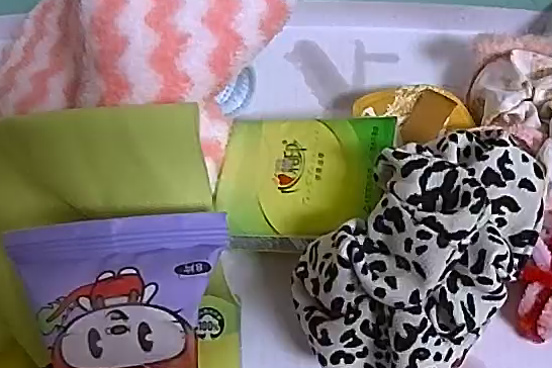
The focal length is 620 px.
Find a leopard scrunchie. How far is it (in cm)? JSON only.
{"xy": [418, 261], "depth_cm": 17.1}
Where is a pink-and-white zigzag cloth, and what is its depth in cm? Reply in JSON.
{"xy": [156, 33], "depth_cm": 17.8}
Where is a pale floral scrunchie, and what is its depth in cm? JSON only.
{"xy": [549, 99], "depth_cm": 22.9}
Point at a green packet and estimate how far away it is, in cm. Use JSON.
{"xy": [306, 182], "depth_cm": 21.0}
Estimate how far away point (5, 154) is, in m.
0.177
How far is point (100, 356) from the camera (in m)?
0.146
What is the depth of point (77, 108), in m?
0.189
